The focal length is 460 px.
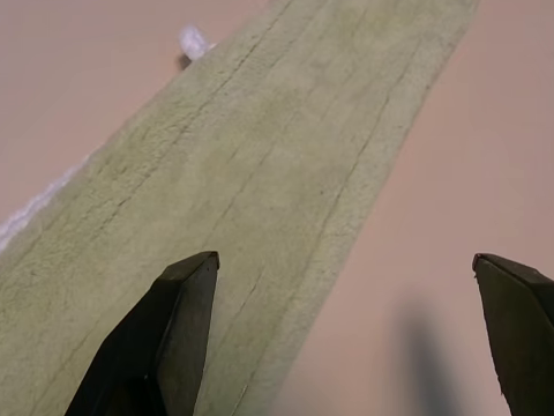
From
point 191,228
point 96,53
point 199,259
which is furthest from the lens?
point 96,53

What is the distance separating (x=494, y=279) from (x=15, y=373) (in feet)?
0.444

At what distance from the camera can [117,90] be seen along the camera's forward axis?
8.76 inches

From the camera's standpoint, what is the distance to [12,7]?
0.903ft

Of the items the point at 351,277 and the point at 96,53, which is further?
the point at 96,53

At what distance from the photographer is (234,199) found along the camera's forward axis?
17.5 cm

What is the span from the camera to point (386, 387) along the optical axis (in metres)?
0.133

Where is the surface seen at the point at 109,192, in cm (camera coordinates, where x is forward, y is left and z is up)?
(17.1, 6.1, 0.6)

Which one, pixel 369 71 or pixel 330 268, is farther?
pixel 369 71

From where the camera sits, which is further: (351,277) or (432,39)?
(432,39)

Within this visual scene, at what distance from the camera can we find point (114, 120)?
209 mm

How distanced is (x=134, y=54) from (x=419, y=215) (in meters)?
0.166

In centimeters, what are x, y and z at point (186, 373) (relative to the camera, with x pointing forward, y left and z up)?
(9.5, 1.9, -3.4)

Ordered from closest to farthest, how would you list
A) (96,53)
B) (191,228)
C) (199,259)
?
1. (199,259)
2. (191,228)
3. (96,53)

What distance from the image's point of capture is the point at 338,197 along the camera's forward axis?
0.178 metres

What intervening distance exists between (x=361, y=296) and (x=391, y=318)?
0.012m

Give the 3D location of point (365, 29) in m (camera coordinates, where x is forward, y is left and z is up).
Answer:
(0.248, -0.048, 0.097)

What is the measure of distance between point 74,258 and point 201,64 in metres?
0.114

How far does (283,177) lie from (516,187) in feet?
0.313

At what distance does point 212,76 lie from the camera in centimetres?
21.7

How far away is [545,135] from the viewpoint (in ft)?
0.660

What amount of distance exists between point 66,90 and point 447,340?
7.89 inches

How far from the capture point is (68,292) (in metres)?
0.147
